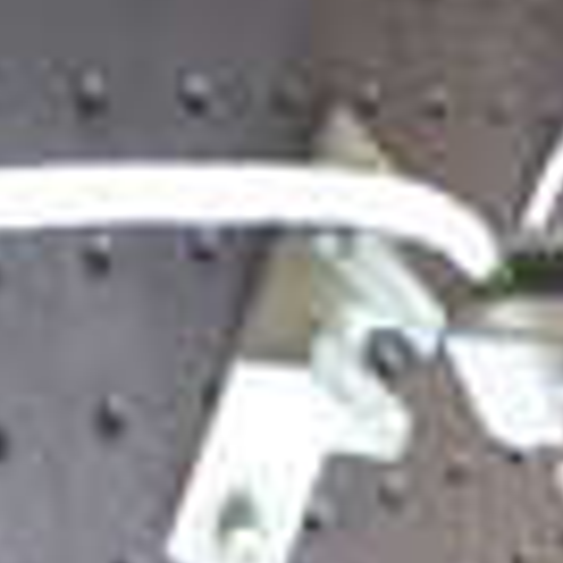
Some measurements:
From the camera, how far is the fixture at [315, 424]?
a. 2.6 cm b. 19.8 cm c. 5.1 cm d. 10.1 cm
b. 19.8 cm

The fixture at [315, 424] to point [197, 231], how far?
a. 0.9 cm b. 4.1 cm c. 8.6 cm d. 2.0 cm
b. 4.1 cm

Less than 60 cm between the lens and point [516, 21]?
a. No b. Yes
b. Yes

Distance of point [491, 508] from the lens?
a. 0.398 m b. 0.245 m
b. 0.245 m

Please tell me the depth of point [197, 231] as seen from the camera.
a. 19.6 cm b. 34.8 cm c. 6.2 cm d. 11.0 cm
a. 19.6 cm

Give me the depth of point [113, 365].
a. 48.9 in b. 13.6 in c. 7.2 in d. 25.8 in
c. 7.2 in

